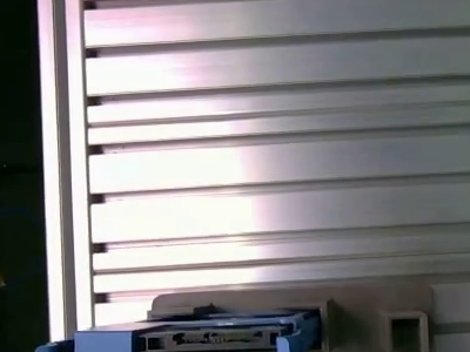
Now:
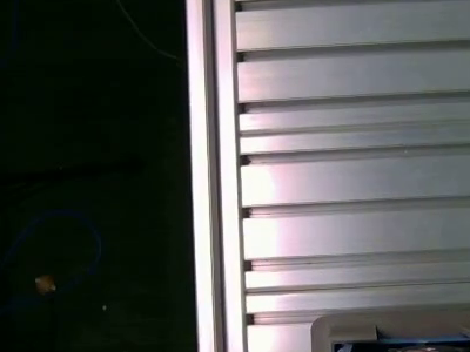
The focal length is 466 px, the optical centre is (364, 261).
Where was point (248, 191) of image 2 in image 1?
[96, 179]
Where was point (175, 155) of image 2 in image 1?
hidden
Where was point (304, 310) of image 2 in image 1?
[148, 289]
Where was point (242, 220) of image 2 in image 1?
[91, 205]
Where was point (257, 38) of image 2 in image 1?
[109, 35]
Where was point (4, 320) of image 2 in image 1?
out of view
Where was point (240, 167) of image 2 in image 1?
[88, 156]
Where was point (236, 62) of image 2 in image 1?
[85, 58]
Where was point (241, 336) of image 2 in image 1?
[89, 313]
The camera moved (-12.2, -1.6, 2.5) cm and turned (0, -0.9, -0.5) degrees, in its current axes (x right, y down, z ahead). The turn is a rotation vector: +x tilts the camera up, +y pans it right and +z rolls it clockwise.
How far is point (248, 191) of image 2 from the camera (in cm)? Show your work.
Match in image 1: (96, 179)
Lens distortion: small
Without the rotation = (96, 179) rotated by (0, 0.9, 0.5) degrees = (106, 177)
Shift in x = 106 - 248 = -142 px
Pixels from centre = 106 - 364 = -258 px
Depth = (focal length * move right - pixels from centre * move ahead) / shift = (466 * (-12.2) - (-258) * 2.5) / (-142) = (-5685.2 - (-645)) / (-142) = -5040.2 / (-142) = 35.5 cm
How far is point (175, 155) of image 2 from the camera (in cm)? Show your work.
Match in image 1: hidden, so can't triangulate
Depth by eye: about 119.1 cm
